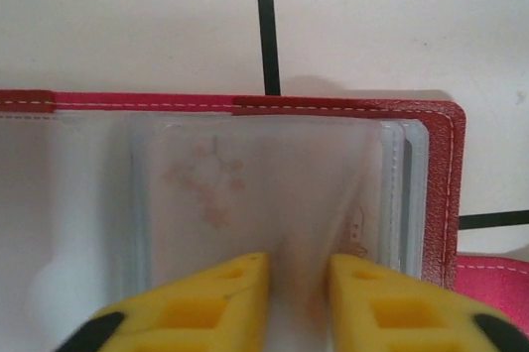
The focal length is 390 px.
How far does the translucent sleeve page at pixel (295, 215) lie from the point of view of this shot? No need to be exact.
~9 centimeters
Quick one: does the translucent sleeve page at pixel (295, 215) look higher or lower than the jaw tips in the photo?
Higher
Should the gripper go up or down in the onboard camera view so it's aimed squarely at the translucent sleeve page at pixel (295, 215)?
Up
